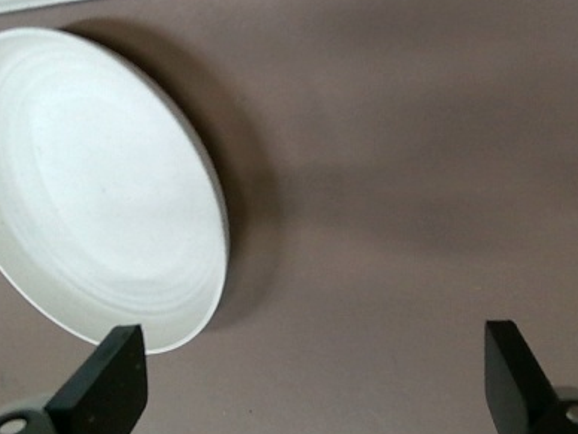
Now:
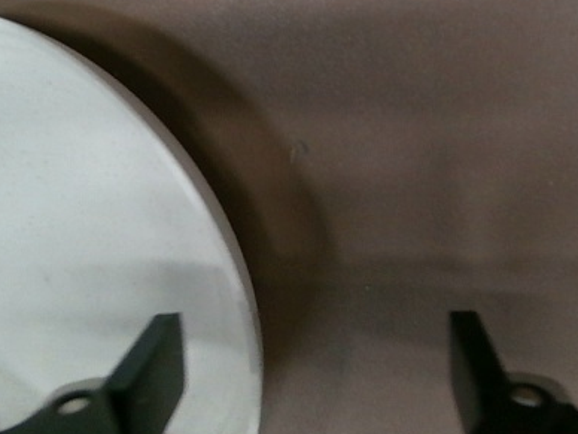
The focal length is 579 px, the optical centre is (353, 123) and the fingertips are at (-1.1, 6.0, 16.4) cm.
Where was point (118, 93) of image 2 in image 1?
[137, 74]
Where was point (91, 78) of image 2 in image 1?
[120, 65]
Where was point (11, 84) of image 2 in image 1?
[74, 72]
